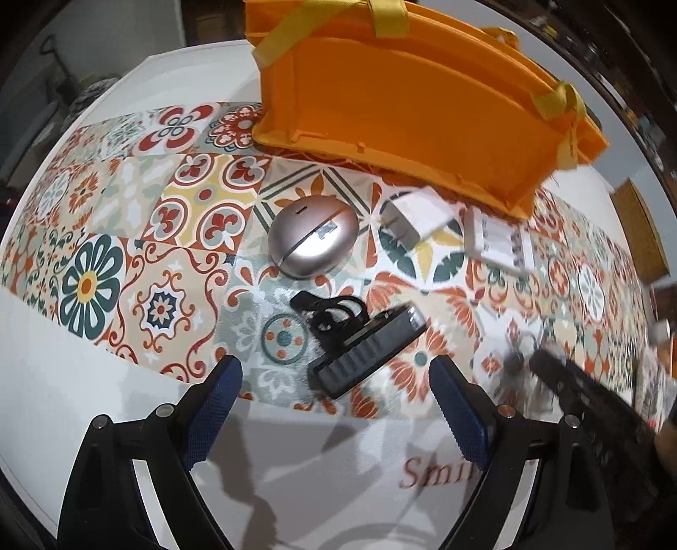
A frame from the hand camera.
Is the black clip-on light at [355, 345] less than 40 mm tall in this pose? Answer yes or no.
yes
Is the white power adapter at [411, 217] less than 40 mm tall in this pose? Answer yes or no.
yes
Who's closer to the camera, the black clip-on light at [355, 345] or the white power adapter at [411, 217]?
the black clip-on light
